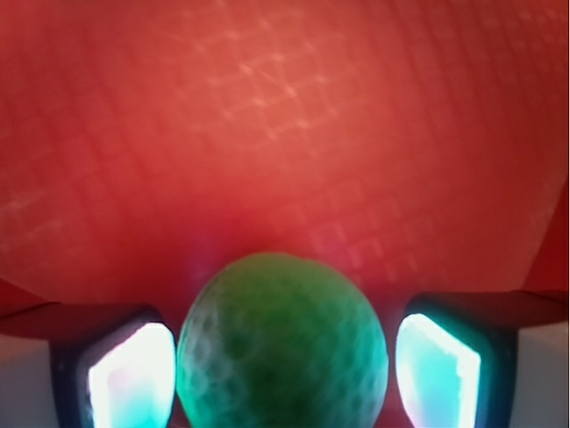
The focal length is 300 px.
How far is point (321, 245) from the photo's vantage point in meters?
0.09

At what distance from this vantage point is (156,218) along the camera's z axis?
80 mm

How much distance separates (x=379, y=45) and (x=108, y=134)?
7.8 centimetres

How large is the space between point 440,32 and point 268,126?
0.186 feet

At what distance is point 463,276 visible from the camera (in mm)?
89

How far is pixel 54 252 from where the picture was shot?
7.8 cm

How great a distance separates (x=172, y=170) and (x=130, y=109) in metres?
0.02

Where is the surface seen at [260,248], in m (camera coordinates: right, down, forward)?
(-0.003, 0.009, 0.084)

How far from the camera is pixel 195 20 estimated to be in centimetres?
7.3

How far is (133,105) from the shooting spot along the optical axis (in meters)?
0.07

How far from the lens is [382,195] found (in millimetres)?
85

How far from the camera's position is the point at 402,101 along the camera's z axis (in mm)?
82

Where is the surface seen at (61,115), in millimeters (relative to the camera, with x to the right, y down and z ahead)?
(-55, -27, 73)

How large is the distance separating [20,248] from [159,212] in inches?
1.60

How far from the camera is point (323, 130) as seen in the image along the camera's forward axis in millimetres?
81

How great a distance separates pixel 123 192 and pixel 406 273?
0.09m

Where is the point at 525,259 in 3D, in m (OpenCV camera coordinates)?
(0.083, 0.013, 0.089)
